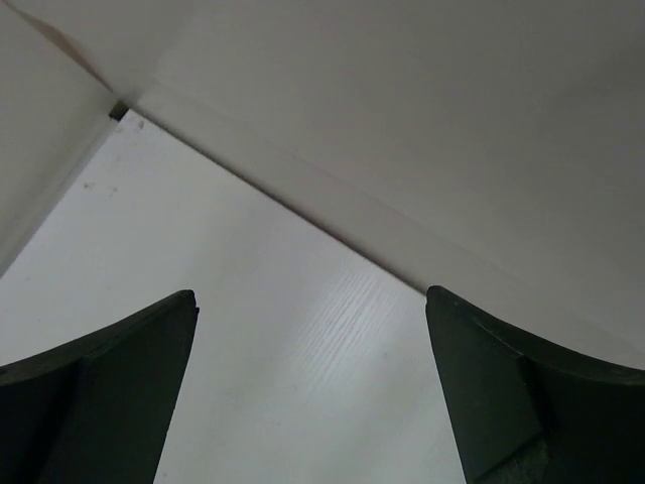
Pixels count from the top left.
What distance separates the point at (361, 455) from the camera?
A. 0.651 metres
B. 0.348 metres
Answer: B
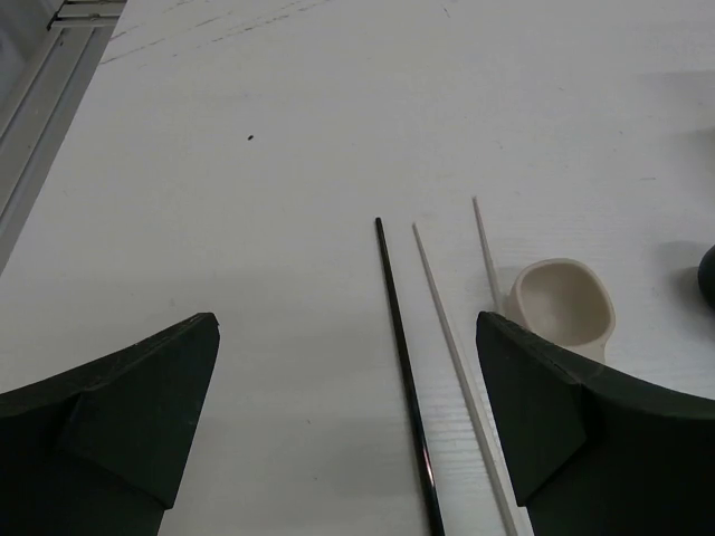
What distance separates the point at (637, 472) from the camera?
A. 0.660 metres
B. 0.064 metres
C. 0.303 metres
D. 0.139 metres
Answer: B
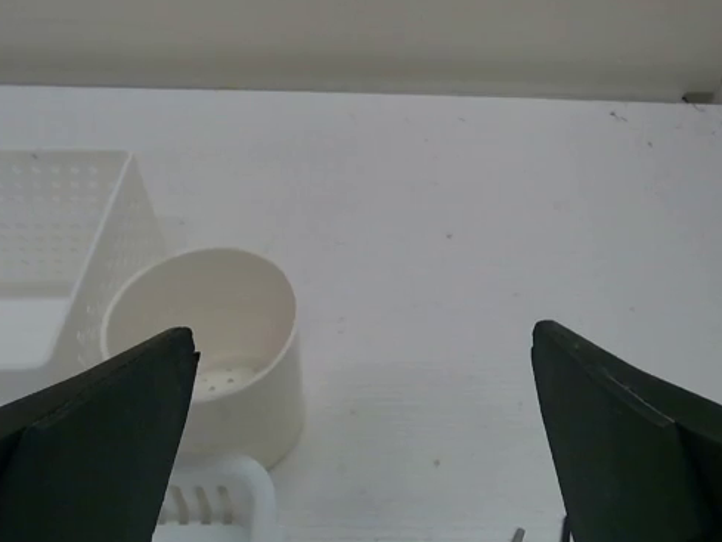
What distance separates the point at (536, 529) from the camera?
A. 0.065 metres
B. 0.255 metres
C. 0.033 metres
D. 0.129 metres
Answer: B
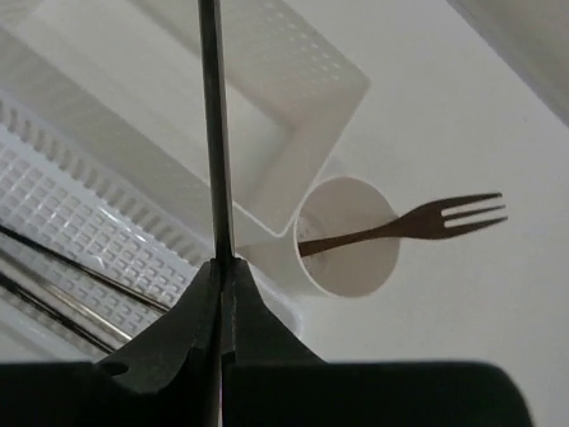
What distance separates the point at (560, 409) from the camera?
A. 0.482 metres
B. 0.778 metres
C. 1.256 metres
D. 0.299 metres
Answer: A
